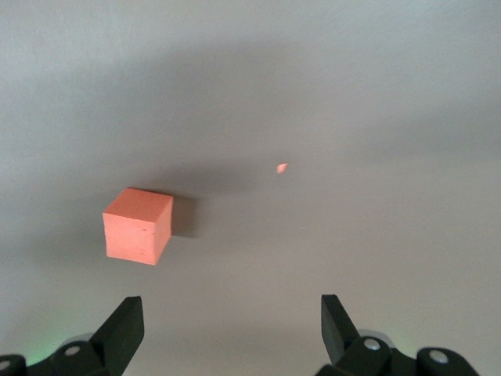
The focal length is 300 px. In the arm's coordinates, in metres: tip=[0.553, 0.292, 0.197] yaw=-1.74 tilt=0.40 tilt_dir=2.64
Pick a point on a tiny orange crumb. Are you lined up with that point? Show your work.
Tiny orange crumb: pixel (282, 168)
Going straight down, the gripper lands at: (264, 159)
Gap right in the image ≈ 0.020 m
Gap up in the image ≈ -0.010 m
Image right, in the arm's axes = (cos(yaw), sin(yaw)) = (cos(-1.74), sin(-1.74)) = (-0.168, -0.986)
Image up, in the arm's axes = (-sin(yaw), cos(yaw)) = (0.986, -0.168)
Move = gap right × image right + gap up × image up = 0.020 × (-0.168, -0.986) + (-0.010) × (0.986, -0.168) = (-0.013, -0.018) m
New position = tip + move = (0.553, 0.292) + (-0.013, -0.018) = (0.540, 0.274) m
Length of the move = √((-0.013)² + (-0.018)²) = 0.022 m
Lined up (within 0.02 m)? 0.022 ≥ 0.02, so no
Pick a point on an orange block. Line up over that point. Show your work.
Orange block: pixel (137, 226)
Going straight down, the gripper lands at: (264, 159)
Gap right in the image ≈ -0.133 m
Gap up in the image ≈ -0.060 m
Image right, in the arm's axes = (cos(yaw), sin(yaw)) = (cos(-1.74), sin(-1.74)) = (-0.168, -0.986)
Image up, in the arm's axes = (-sin(yaw), cos(yaw)) = (0.986, -0.168)
Move = gap right × image right + gap up × image up = -0.133 × (-0.168, -0.986) + (-0.060) × (0.986, -0.168) = (-0.037, 0.141) m
New position = tip + move = (0.553, 0.292) + (-0.037, 0.141) = (0.516, 0.433) m
Length of the move = √((-0.037)² + 0.141²) = 0.146 m
Lined up before the move (within 0.02 m)? 0.146 ≥ 0.02, so no
